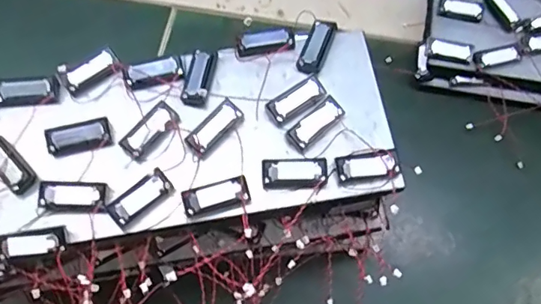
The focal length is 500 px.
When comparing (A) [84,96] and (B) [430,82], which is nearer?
(A) [84,96]

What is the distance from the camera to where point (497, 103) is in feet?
1.01

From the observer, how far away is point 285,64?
23.4 centimetres

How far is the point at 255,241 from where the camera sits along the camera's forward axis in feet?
0.79

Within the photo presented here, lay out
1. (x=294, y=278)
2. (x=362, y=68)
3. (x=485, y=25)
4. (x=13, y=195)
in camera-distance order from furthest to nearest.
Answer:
(x=485, y=25) → (x=294, y=278) → (x=362, y=68) → (x=13, y=195)

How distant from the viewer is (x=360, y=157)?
0.21 metres

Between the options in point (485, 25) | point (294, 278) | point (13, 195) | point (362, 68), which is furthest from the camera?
point (485, 25)

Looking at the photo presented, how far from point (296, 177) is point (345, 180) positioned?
0.068 ft

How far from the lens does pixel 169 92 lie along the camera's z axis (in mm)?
226

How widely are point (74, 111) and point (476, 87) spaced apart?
23.1 cm

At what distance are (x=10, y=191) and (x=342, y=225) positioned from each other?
14.9 centimetres

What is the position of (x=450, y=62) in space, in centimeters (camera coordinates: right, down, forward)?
(10.8, -5.4, 30.0)

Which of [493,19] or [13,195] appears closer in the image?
[13,195]

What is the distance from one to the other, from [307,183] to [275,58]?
0.207ft

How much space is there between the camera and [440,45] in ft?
0.98

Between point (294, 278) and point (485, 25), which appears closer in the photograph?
point (294, 278)

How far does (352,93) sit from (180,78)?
79mm

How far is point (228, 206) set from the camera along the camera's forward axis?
20.7 cm

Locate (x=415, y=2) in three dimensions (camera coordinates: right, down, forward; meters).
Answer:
(0.098, -0.101, 0.337)

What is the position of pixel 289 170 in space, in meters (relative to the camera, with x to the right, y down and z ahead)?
(0.008, 0.008, 0.210)

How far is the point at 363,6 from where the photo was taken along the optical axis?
0.34 meters

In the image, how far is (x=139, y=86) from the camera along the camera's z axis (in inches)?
8.94
